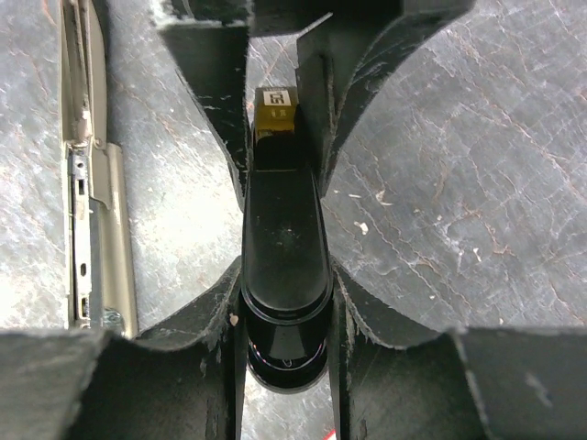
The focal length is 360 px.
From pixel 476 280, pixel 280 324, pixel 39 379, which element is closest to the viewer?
pixel 39 379

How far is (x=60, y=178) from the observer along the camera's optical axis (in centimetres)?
26.9

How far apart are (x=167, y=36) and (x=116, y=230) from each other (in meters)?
0.209

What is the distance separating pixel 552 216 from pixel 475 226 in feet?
0.168

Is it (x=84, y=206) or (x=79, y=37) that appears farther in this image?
(x=79, y=37)

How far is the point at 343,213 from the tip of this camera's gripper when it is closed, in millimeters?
108

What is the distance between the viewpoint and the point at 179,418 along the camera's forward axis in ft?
0.198

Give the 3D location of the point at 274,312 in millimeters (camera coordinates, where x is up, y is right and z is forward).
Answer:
(-25, -5, 98)

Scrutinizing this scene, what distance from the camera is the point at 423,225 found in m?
0.242

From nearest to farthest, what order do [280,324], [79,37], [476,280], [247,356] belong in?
[280,324] → [247,356] → [476,280] → [79,37]

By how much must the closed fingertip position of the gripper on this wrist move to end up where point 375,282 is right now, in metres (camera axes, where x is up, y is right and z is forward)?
(-0.023, 0.058, 0.090)

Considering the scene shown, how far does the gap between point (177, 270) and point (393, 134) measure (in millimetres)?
181

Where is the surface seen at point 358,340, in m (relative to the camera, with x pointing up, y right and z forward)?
(-0.026, 0.014, 0.077)

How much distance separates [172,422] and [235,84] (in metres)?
0.089

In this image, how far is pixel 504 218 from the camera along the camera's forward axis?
0.239 metres

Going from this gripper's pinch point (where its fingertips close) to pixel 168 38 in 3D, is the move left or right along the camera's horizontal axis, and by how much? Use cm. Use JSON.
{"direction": "left", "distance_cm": 2.4}

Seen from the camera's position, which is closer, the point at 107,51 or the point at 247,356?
the point at 247,356

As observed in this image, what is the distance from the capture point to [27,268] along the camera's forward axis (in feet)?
0.852

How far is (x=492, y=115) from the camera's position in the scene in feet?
0.823

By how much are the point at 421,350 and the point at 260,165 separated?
0.378ft

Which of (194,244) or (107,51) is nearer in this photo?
(194,244)

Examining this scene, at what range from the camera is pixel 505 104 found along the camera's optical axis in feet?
0.825

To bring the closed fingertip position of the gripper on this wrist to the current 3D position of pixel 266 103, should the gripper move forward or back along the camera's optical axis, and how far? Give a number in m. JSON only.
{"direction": "forward", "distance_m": 0.027}

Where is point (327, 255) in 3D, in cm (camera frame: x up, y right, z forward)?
(-1.1, 1.1, 11.0)

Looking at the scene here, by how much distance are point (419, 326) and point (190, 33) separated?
8.1 cm

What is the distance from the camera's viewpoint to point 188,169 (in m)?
0.262

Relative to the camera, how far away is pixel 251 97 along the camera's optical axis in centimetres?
26.8
